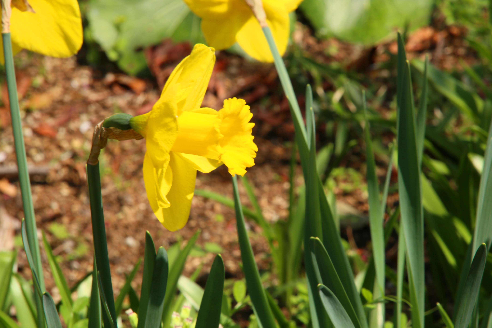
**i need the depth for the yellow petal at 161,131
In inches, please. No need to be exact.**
about 9 inches

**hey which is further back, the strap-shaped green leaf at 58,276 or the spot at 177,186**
the strap-shaped green leaf at 58,276

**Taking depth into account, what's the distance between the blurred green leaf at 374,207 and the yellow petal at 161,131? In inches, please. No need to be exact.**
about 7 inches

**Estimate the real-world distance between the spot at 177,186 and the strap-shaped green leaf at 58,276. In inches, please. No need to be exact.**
about 7 inches

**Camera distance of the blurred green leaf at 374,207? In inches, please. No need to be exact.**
about 13 inches

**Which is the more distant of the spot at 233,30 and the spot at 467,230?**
the spot at 467,230

